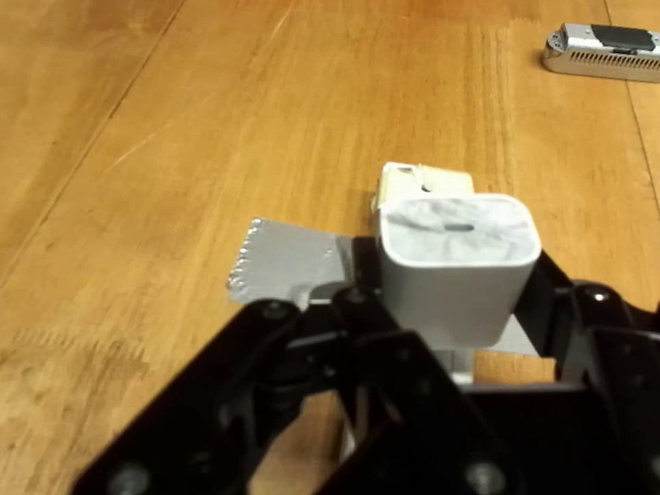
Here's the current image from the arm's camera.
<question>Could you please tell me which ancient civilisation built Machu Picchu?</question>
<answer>Machu Picchu was built by the Inca civilisation, in the fifteenth century.</answer>
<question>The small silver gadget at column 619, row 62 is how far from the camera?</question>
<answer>~12.5 in</answer>
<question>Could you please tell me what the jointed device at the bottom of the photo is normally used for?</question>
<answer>It is a gripper, which is normally used for grasping and holding objects.</answer>
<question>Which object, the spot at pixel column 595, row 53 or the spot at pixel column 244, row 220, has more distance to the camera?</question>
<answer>the spot at pixel column 595, row 53</answer>
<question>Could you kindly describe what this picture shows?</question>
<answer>The picture shows a black gripper around a pale, box-like object with a slot in its top, above a wooden surface with a flat grey piece beneath it and a silver and black gadget at the upper right.</answer>
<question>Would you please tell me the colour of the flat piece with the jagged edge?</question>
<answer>The flat piece with the jagged edge is silvery grey.</answer>
